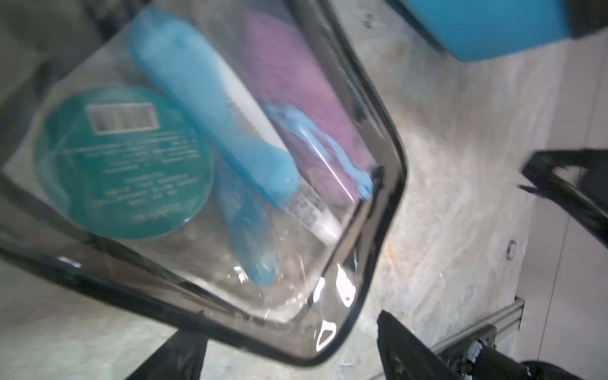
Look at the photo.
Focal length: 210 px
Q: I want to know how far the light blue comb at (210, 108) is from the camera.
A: Approx. 10.4cm.
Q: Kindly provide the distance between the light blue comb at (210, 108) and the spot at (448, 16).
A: Approx. 19.2cm.
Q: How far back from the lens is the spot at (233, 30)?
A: Approx. 11.6cm.
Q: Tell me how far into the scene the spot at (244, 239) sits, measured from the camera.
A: Approx. 13.7cm.
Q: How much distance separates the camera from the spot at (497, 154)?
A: Approx. 32.6cm.
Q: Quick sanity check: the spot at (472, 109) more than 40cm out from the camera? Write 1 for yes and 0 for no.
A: 0
